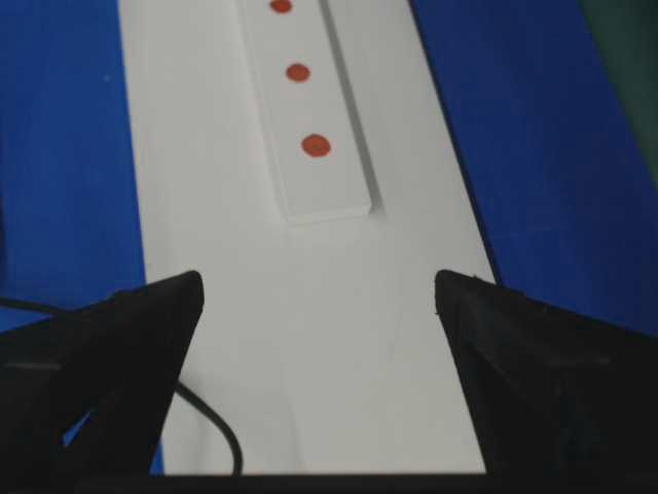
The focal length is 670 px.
### Give me the range from the camera to the surface at (x=122, y=464).
12.2 cm

### From this vantage point, how far off is the surface at (x=192, y=377)?
39.4 cm

### how far away is the surface at (x=210, y=227) from the surface at (x=16, y=293)
12.2 cm

### The surface at (x=210, y=227) is how far from the camera?
43.5 cm

### At what distance from the camera does the surface at (x=16, y=293) appear?
40.1 cm

### Say which is more distant from the camera: the surface at (x=254, y=419) or the surface at (x=213, y=67).
the surface at (x=213, y=67)

### Can you tell how far the surface at (x=445, y=80) is from the camera?
50.6 cm

### What's the distance between the surface at (x=213, y=67) and the surface at (x=254, y=419)?
25.5 cm

